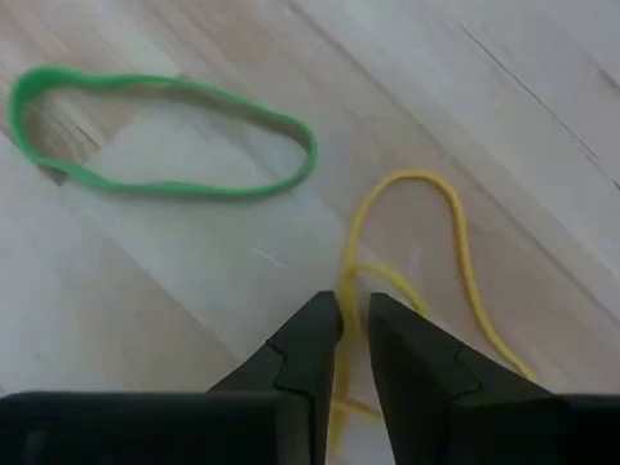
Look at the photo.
<question>How far off is the surface at (187, 150) from whoever took this picture (inches)? Answer in JSON.</question>
<answer>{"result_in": 3.8}</answer>
<question>I'm wondering how far the surface at (301, 31) is from the surface at (523, 79). (in inches) Answer in JSON.</question>
<answer>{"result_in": 2.3}</answer>
<question>What's the distance from my viewpoint to the surface at (523, 79) (inches)? Answer in JSON.</question>
<answer>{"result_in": 4.3}</answer>
<question>What's the distance to the surface at (611, 164) from the camera position (inches)? Answer in JSON.</question>
<answer>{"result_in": 4.3}</answer>
<question>Estimate how far from the lens the surface at (26, 261) is. (in inches) Answer in JSON.</question>
<answer>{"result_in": 3.6}</answer>
